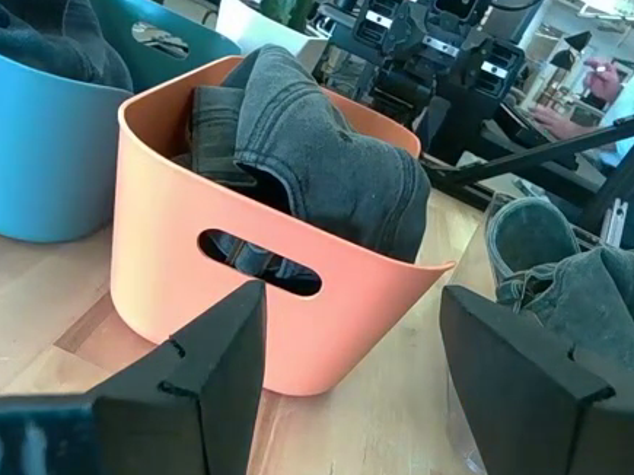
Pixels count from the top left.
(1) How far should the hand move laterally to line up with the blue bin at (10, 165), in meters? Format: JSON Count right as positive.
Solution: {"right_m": -0.184}
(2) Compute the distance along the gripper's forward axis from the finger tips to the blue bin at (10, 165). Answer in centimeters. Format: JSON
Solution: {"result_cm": 16.3}
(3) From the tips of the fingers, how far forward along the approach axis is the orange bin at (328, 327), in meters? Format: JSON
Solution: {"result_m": 0.110}
